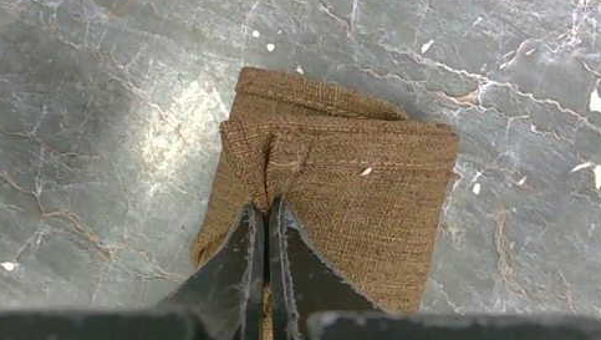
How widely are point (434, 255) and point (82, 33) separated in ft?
0.509

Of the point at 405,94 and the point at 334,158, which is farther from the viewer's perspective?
the point at 405,94

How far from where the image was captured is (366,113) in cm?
17.2

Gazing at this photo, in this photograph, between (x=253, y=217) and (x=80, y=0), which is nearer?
(x=253, y=217)

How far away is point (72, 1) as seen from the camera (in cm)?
19.9

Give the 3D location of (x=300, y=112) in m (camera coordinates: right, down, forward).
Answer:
(0.000, -0.020, 0.188)

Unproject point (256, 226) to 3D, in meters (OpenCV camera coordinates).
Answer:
(-0.010, 0.013, 0.124)

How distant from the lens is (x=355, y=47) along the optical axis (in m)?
0.194

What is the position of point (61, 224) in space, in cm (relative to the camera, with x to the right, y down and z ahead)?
(-9.2, 2.1, 20.3)

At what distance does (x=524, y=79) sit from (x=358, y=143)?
0.078m

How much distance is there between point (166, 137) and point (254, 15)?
5.6 centimetres

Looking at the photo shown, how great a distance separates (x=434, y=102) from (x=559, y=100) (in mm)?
43

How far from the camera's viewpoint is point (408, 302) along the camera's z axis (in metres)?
0.177

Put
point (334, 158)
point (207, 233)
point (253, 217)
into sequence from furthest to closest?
point (207, 233) > point (334, 158) > point (253, 217)

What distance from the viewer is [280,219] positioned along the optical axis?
5.05 inches

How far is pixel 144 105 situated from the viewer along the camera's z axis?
199 mm

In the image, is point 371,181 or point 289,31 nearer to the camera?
point 371,181

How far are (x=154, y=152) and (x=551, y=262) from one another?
149 millimetres

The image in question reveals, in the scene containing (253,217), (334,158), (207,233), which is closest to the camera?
(253,217)

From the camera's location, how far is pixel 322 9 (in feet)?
0.637

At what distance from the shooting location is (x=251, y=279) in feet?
0.308

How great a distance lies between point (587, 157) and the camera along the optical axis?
0.193m
